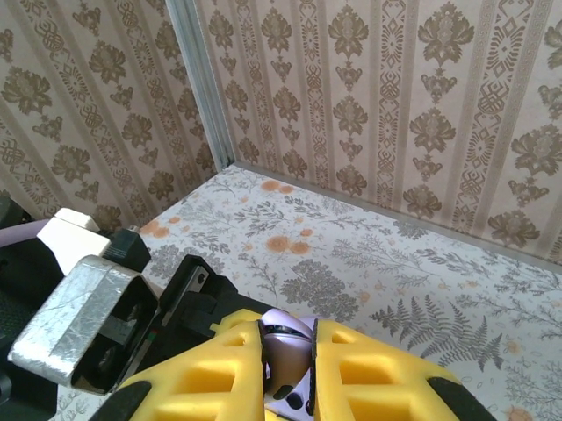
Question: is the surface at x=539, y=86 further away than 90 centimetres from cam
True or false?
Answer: false

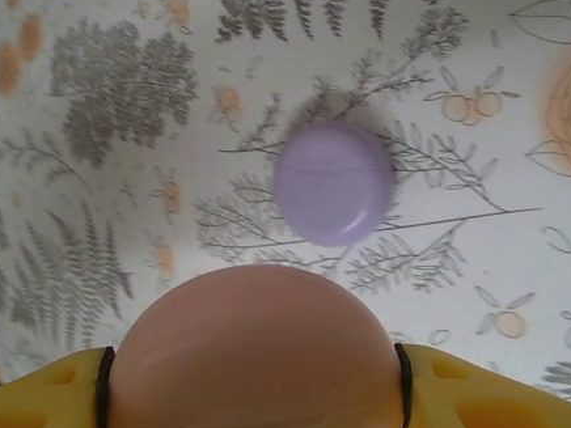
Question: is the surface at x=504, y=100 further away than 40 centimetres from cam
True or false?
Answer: false

